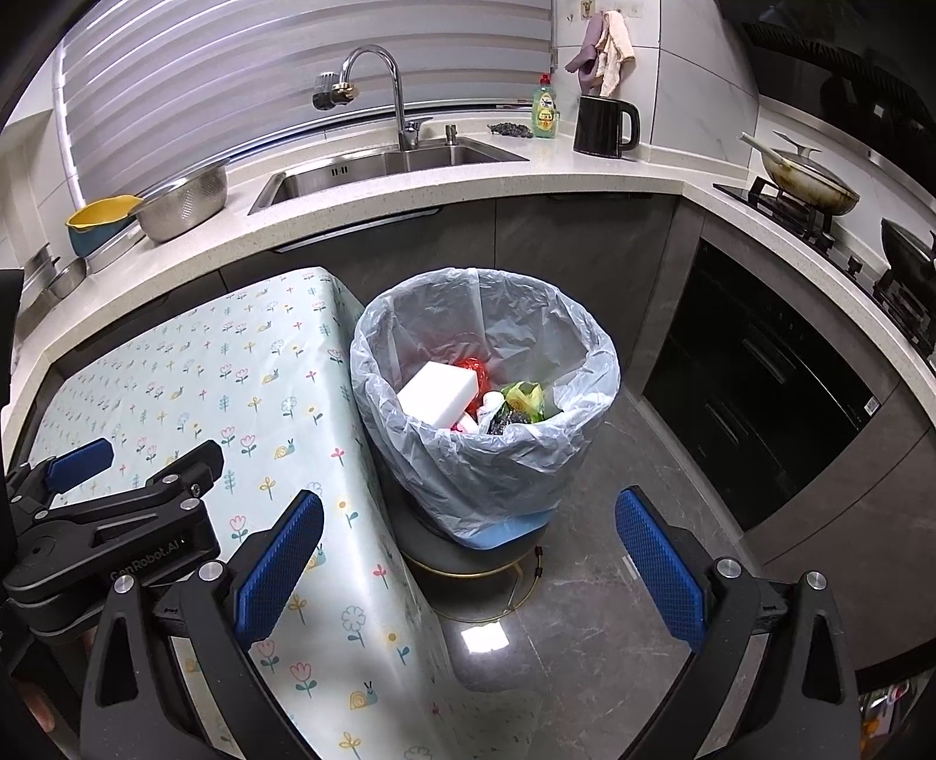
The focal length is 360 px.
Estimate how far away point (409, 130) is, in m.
0.784
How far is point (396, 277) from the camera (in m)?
0.633
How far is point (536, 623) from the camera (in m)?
0.765
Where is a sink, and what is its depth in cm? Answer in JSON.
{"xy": [380, 170], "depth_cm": 85.9}
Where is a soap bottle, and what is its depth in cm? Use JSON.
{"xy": [543, 109], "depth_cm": 81.2}
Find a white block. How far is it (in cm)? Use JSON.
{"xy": [439, 392], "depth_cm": 39.8}
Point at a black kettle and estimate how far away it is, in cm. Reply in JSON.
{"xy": [602, 126], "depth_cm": 66.5}
